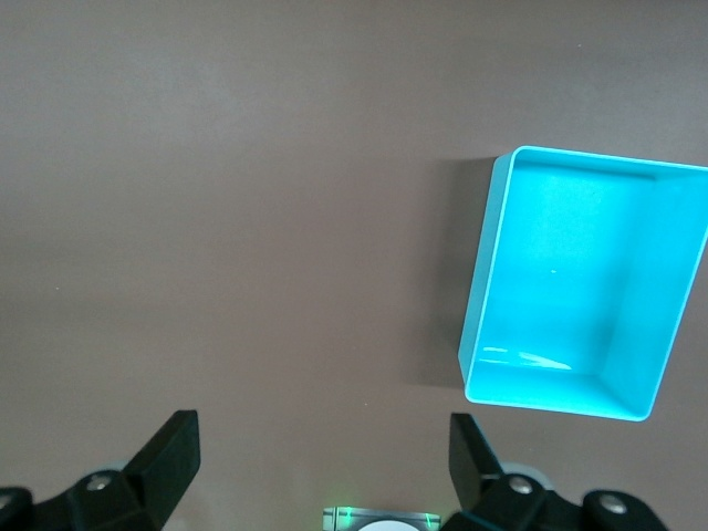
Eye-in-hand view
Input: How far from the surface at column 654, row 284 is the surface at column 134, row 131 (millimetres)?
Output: 724
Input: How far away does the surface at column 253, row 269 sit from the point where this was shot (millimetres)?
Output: 618
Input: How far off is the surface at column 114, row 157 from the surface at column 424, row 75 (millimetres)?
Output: 434
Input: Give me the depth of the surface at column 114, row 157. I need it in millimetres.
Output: 586
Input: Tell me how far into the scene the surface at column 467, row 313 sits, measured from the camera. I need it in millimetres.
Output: 611
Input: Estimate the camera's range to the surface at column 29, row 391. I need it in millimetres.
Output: 678
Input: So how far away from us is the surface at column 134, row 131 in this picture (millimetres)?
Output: 577
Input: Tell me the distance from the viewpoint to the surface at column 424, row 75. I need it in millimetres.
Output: 550
